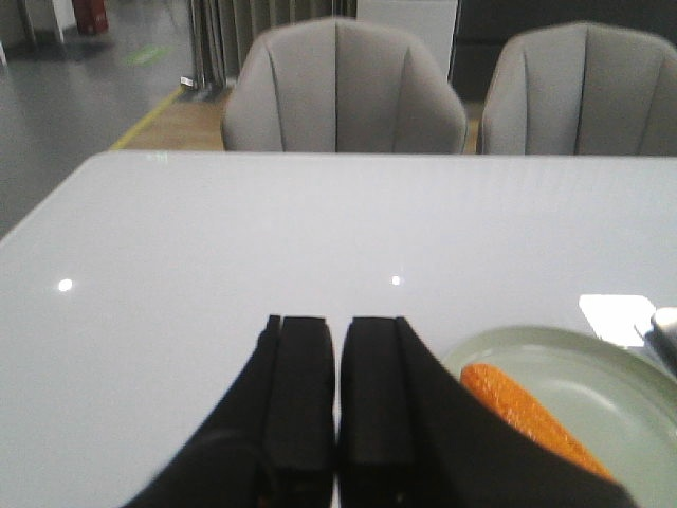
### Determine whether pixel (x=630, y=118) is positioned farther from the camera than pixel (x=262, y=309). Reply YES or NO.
YES

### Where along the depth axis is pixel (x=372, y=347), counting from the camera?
102 mm

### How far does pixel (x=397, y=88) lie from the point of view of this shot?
1091 mm

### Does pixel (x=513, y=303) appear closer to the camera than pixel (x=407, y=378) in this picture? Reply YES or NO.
NO

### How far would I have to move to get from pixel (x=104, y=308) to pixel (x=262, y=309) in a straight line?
155 mm

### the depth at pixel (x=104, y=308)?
512 mm

